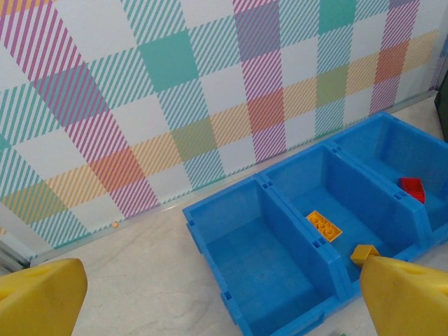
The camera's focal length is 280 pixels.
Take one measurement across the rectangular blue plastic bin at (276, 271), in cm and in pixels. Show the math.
Real size ≈ 15.8 cm
Edges: (218, 283), (319, 234)
Apparent size = √((319 − 218)² + (283 − 234)²) = 112 px
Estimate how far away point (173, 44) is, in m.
0.464
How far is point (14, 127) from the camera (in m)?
0.447
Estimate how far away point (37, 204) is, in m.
0.546
